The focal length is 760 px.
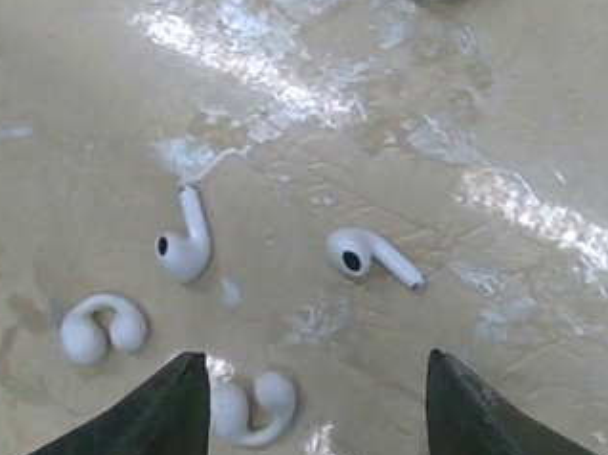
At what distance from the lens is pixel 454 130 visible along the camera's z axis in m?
0.24

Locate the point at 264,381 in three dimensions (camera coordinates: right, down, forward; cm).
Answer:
(-1.2, 4.8, 23.3)

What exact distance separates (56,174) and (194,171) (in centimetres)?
5.1

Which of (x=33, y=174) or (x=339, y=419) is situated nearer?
(x=339, y=419)

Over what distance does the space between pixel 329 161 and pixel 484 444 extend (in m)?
0.16

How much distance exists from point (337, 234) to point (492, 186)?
0.165ft

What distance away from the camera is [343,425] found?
9.22 inches

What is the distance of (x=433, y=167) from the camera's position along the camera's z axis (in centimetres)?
23.7

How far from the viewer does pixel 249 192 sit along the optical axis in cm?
24.9

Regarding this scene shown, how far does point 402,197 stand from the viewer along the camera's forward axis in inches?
9.37

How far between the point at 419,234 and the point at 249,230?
2.18 inches

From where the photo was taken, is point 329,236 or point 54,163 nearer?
point 329,236

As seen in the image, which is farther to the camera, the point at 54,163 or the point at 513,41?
the point at 54,163

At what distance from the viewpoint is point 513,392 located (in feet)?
0.73

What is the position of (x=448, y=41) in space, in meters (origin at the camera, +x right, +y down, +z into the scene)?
(0.046, -0.059, 0.240)

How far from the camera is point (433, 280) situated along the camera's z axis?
0.23 meters

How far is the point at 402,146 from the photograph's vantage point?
0.786ft

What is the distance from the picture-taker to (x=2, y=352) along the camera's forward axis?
0.862 feet

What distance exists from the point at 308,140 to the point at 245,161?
0.072 ft

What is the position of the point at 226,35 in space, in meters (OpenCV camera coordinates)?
(-0.026, -0.064, 0.257)

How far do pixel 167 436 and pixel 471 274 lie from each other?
0.14 m
